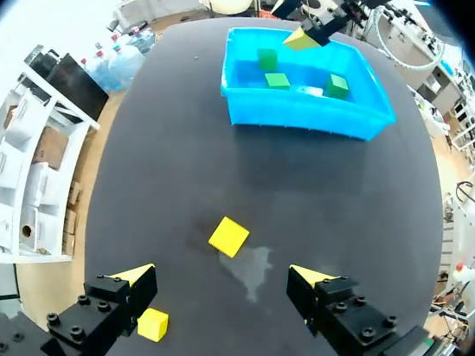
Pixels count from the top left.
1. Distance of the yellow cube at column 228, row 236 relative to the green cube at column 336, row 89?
26.7 centimetres
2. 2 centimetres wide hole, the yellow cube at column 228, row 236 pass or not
No
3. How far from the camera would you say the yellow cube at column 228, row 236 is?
18.0 centimetres
